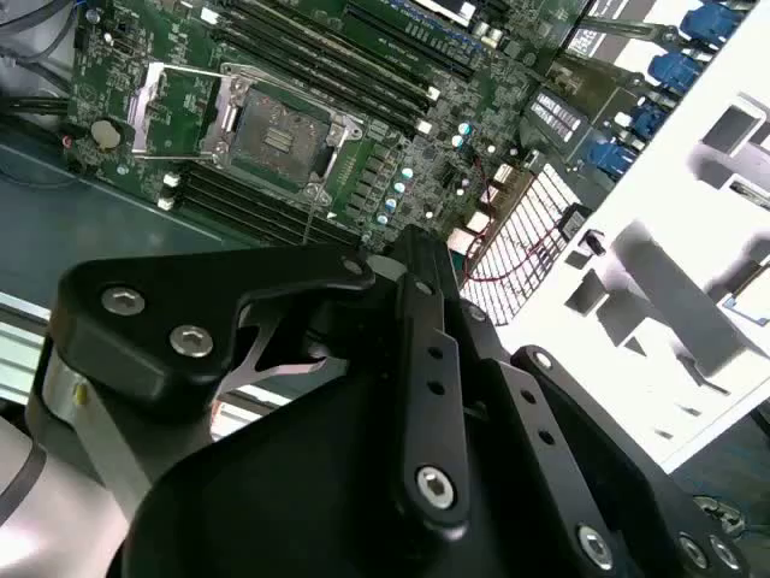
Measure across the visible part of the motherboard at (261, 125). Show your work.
True span: about 31.8 cm
Endpoints: (71, 125), (517, 125)
Apparent span = 517 - 71 = 446 px
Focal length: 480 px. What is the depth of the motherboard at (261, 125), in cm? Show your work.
Distance from the camera = focal length * true span / apparent span = 480 * 31.8 / 446 = 34.2 cm
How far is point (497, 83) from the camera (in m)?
0.315
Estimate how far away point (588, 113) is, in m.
0.228
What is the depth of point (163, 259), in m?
0.089
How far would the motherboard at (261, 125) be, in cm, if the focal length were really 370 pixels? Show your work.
Distance from the camera = focal length * true span / apparent span = 370 * 31.8 / 446 = 26.4 cm
